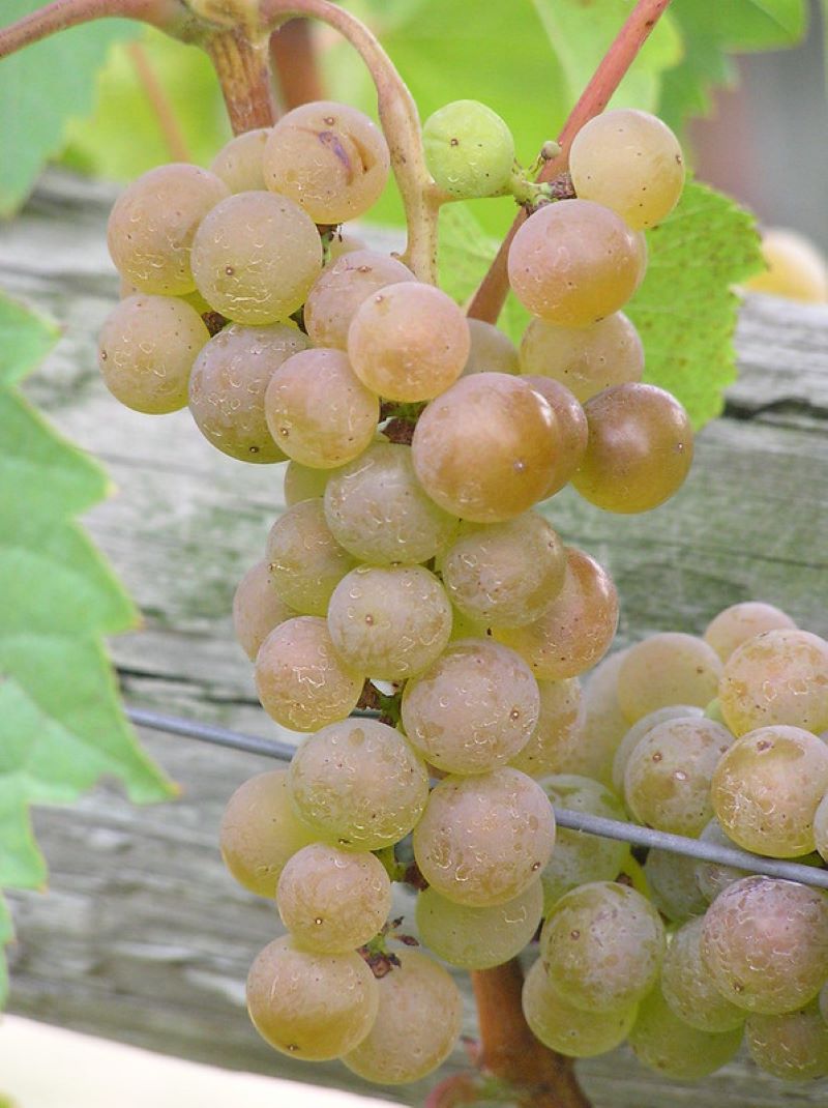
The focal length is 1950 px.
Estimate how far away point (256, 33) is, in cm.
23.0
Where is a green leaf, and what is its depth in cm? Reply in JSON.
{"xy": [696, 297], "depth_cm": 26.5}
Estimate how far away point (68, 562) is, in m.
0.20
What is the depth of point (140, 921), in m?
0.29
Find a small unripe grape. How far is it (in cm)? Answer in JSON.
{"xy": [468, 149], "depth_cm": 20.9}
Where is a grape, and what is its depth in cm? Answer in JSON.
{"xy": [486, 447], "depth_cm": 19.4}
